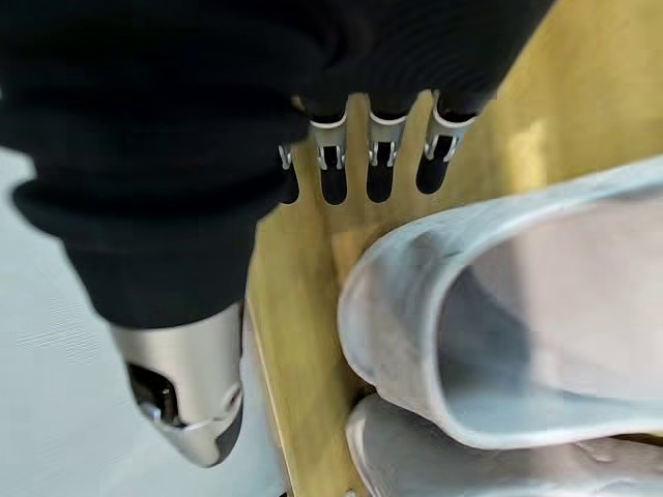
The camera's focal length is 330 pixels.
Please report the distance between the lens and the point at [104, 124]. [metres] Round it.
Depth: 0.04 m.
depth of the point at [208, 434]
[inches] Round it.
Around 3 in.
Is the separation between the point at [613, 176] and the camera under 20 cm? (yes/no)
Yes
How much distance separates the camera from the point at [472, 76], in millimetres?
The camera is 67 mm from the point at [472, 76].
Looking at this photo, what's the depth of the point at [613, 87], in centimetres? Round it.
The point at [613, 87] sits about 16 cm away.
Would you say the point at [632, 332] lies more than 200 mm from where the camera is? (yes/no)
No
